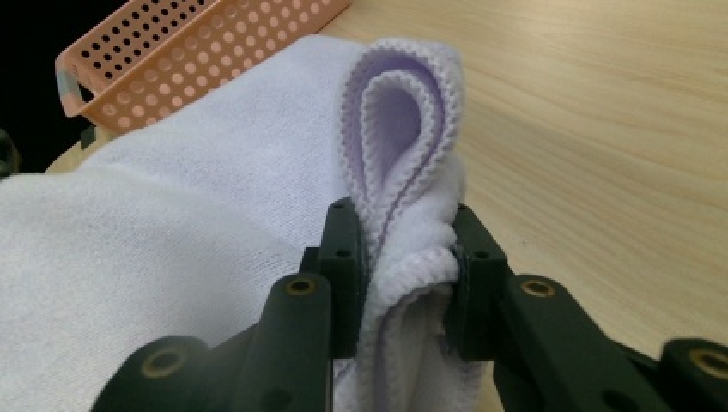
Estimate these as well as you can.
Tell me the distance from the viewpoint to the spot at [203, 373]. Give it in inches. Answer in a sentence. The depth at the spot at [203, 373] is 2.1 inches.
distance from camera to the spot at [636, 196] (inches)? Answer in a sentence. The estimated depth of the spot at [636, 196] from the camera is 7.1 inches.
Estimate how far from the lens the spot at [277, 272] is. Give it in inches. Answer in a sentence. The estimated depth of the spot at [277, 272] from the camera is 5.2 inches.
